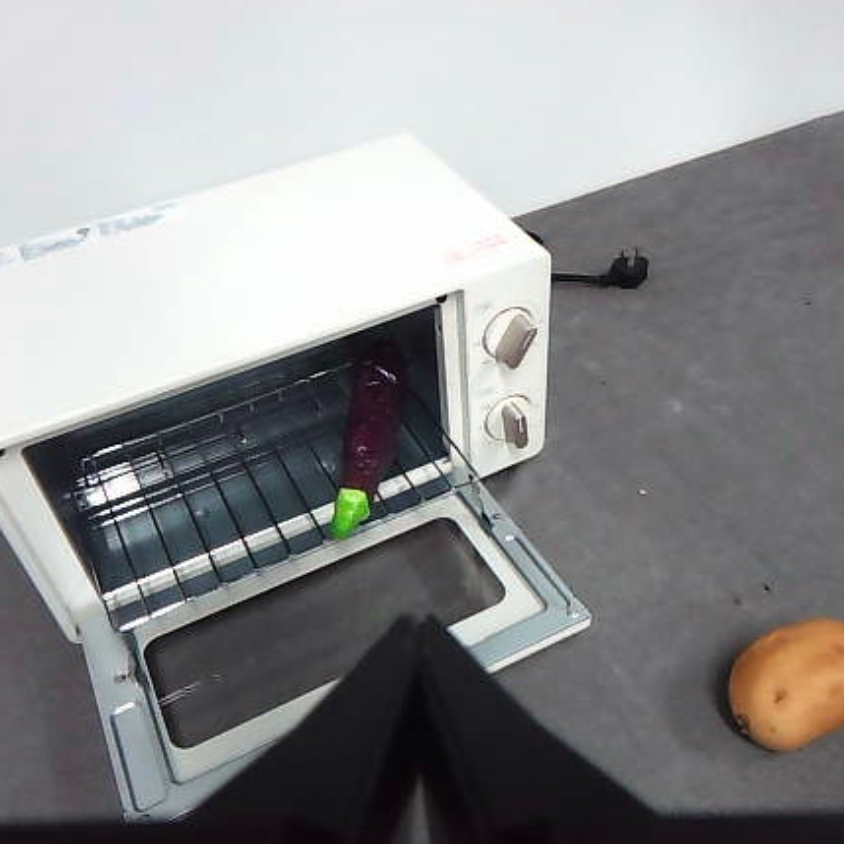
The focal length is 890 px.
- Q: lateral offset of the green cap from the end effector's fingertips. Report lengths in meters. Round it.
- Left 0.04m
- Sideways adjustment for the potato? Report lengths in meters. Round it.
- Right 0.21m
- how far in front of the tool tip is the green cap, along the approach
Report lengths in meters. Round it.
- 0.41m
- The potato: how far in front of the fingers, along the direction the hand points? Report lengths in meters. Round it.
- 0.32m
